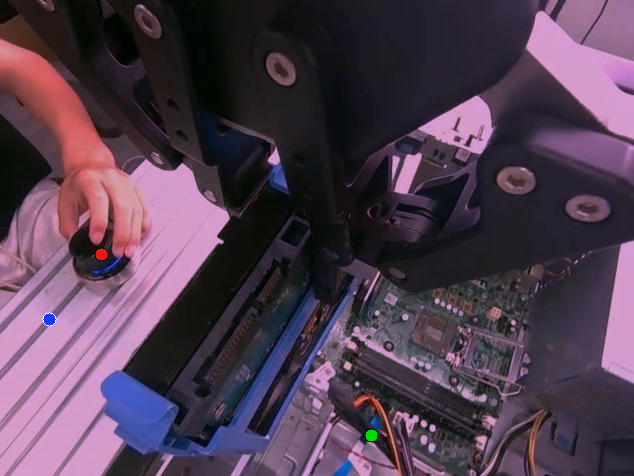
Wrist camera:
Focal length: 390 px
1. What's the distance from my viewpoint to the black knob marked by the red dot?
around 16.9 inches
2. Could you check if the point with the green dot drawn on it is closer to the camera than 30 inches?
yes
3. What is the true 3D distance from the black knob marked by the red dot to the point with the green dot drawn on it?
around 13.2 inches
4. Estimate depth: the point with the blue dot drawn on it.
around 17.4 inches
